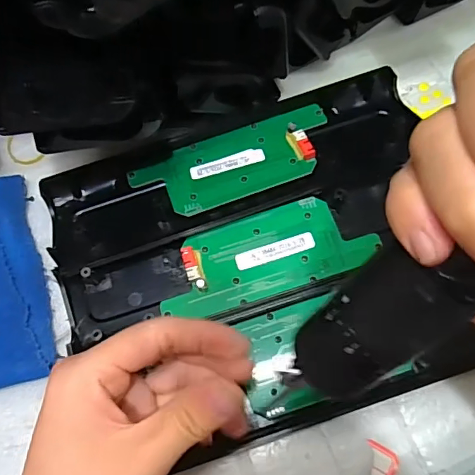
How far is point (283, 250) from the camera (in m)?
0.280
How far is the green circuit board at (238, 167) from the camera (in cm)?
30.4
